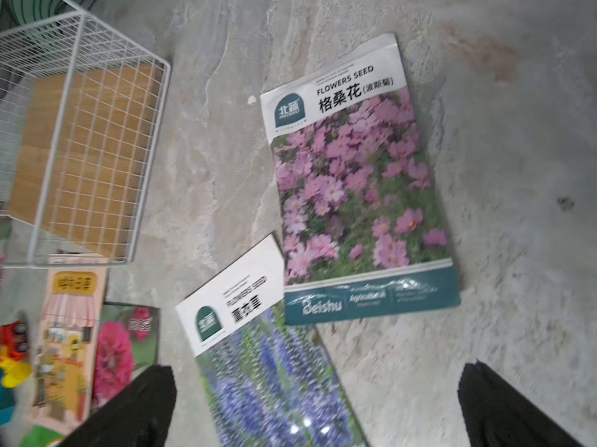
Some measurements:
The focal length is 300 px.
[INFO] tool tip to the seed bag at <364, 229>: 0.11 meters
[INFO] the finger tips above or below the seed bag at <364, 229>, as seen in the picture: below
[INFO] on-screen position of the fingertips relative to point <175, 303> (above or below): below
